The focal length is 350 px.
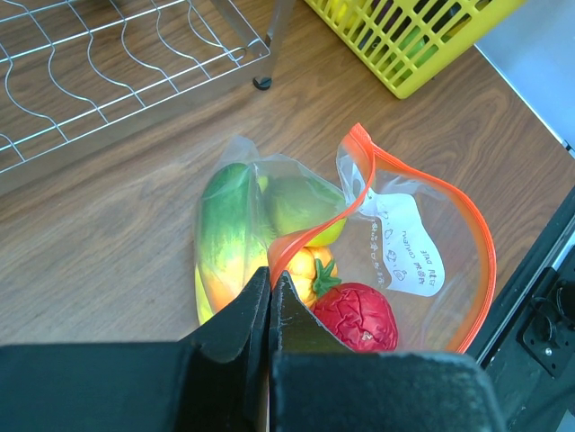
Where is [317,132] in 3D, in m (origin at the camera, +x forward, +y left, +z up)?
(0.450, -0.031, 0.110)

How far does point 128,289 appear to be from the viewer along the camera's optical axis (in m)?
0.34

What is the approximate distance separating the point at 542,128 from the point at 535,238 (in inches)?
8.06

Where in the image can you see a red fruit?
(358, 315)

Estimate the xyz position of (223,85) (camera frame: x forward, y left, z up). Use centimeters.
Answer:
(37.8, 7.6, 14.4)

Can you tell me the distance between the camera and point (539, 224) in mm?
520

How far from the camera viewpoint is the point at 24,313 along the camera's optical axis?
1.021 ft

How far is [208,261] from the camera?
0.922 feet

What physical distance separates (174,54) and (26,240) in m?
0.26

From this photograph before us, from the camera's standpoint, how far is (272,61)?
40.4 cm

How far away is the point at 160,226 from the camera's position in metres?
0.36

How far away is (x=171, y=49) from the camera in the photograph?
422mm

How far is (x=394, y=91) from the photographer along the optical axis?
1.579 feet

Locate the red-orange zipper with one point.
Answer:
[311, 236]

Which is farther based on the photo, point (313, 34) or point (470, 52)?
point (470, 52)

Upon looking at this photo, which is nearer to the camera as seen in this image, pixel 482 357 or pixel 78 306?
pixel 78 306

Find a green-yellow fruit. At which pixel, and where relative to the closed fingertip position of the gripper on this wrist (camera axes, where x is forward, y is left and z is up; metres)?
[229, 226], offset (0.135, 0.043, 0.018)

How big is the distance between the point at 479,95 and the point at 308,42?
29.1 cm

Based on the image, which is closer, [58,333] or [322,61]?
[58,333]

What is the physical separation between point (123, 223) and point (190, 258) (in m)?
0.08
